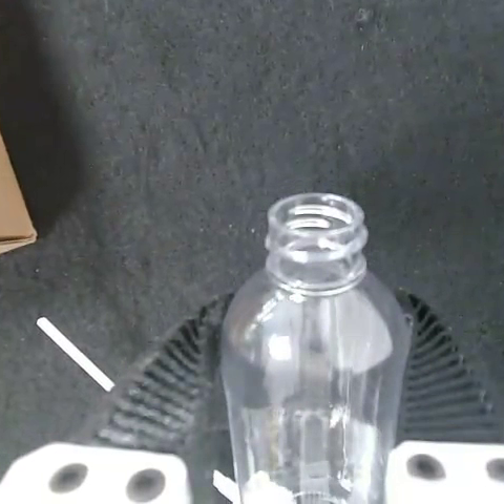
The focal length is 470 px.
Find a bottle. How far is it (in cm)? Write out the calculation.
Pixel: (315, 340)
Endpoints: (222, 348), (408, 348)
Span in the image = 408 - 222 = 186 px
True span ≈ 4.3 cm
Depth = focal length × true span / span in the image = 470 × 4.3 / 186 = 10.9 cm
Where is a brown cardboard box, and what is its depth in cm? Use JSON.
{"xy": [4, 228], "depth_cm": 16.9}
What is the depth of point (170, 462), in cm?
7.8
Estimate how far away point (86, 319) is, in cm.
18.7
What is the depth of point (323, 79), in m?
0.176
